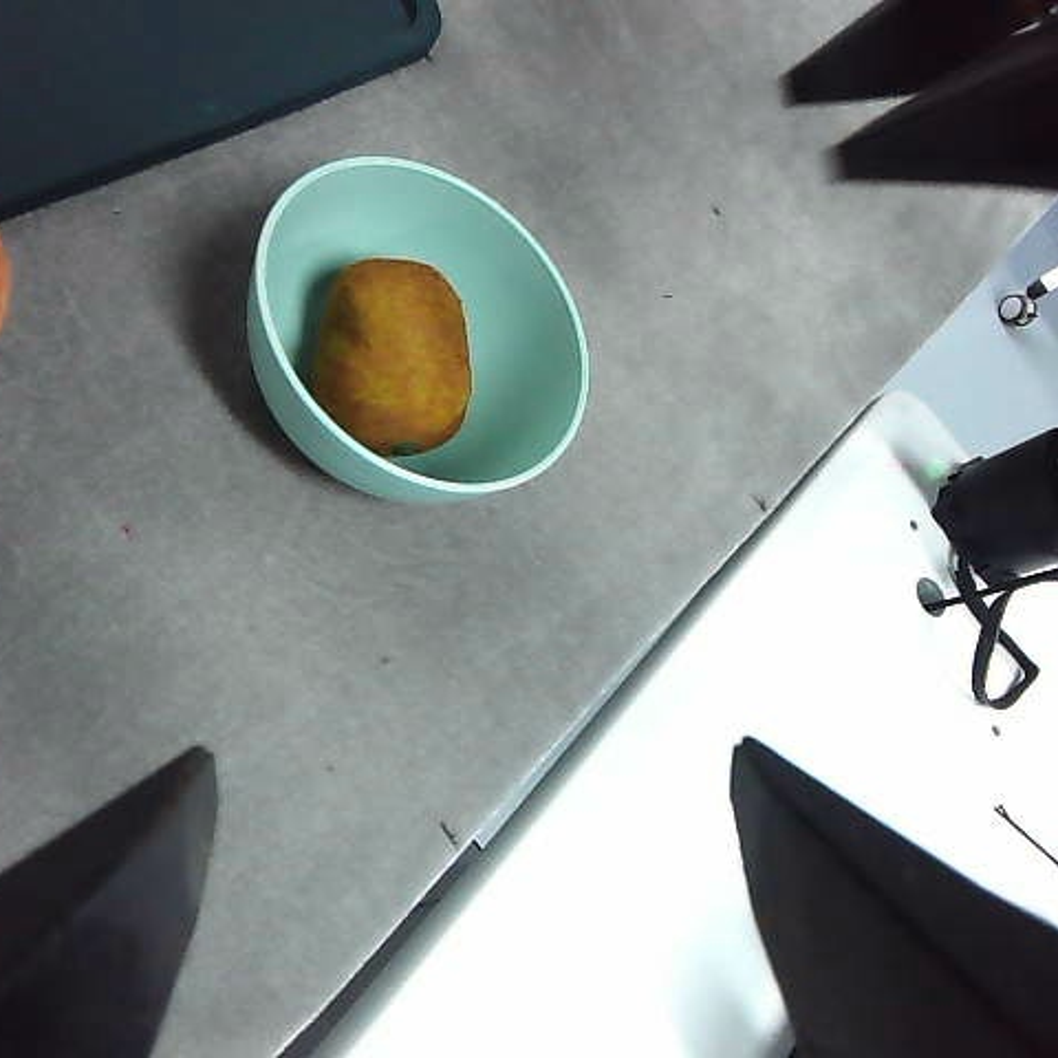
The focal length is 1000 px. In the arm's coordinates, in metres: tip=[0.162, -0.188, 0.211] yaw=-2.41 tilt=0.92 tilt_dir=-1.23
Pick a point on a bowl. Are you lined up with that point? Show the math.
Bowl: at (351, 210)
Where the gripper would land if it went straight down: (168, 919)
Gap right in the picture ≈ 0.022 m
Gap up in the picture ≈ 0.229 m
Picture right, in the arm's axes = (cos(yaw), sin(yaw)) = (cos(-2.41), sin(-2.41)) = (-0.744, -0.668)
Picture up, in the arm's axes = (-sin(yaw), cos(yaw)) = (0.668, -0.744)
Move = gap right × picture right + gap up × picture up = 0.022 × (-0.744, -0.668) + 0.229 × (0.668, -0.744) = (0.137, -0.185) m
Goal = tip + move = (0.162, -0.188) + (0.137, -0.185) = (0.299, -0.373) m
Length of the move = √(0.137² + (-0.185)²) = 0.230 m
Lined up (within 0.02 m)? 0.230 ≥ 0.02, so no
